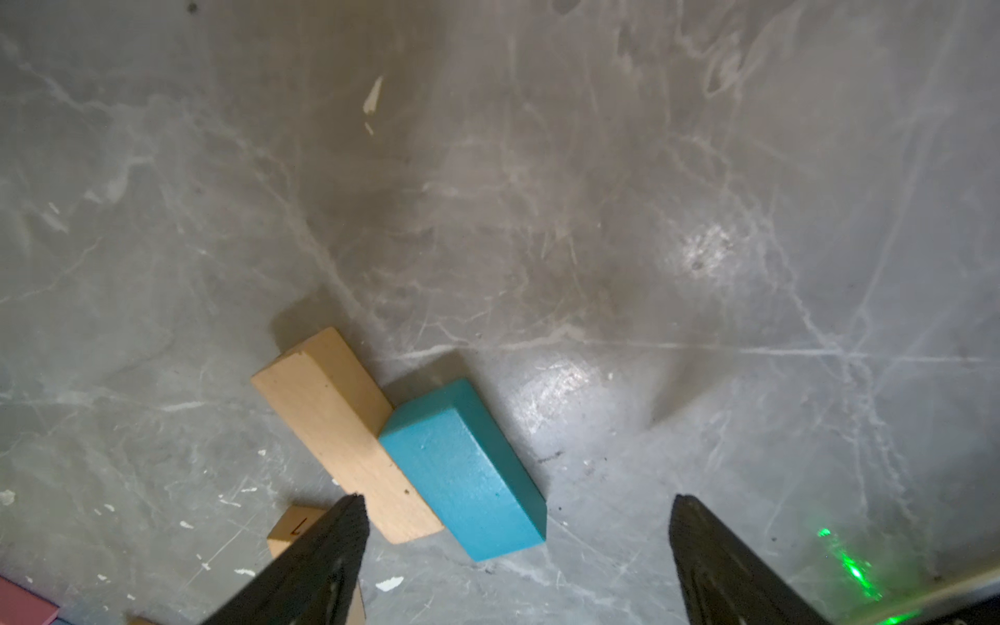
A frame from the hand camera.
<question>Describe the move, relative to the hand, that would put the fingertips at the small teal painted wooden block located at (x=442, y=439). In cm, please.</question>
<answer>The fingertips need to go 2.2 cm left, 0.6 cm up and 1.9 cm forward.</answer>
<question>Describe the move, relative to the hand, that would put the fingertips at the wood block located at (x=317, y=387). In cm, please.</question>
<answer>The fingertips need to go 5.9 cm left, 2.2 cm up and 2.3 cm forward.</answer>
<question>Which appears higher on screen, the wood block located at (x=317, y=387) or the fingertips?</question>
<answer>The wood block located at (x=317, y=387) is higher in the 2D image.</answer>
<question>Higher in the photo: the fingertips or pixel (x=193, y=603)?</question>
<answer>In the photo, the fingertips appear higher than pixel (x=193, y=603).</answer>
